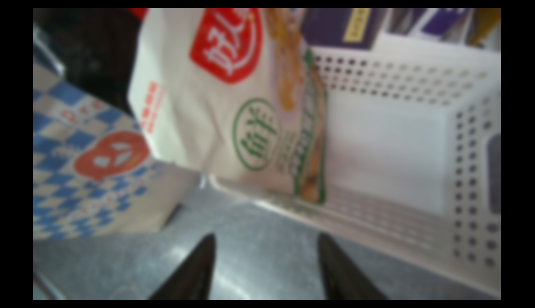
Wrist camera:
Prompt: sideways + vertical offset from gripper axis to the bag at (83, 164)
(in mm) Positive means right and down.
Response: (-129, -28)

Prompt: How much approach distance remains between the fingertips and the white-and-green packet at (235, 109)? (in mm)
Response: 34

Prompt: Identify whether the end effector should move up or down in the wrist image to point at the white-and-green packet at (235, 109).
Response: up

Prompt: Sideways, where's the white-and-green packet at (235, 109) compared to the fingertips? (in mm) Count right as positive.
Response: -17

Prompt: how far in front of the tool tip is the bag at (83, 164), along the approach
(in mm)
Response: 36

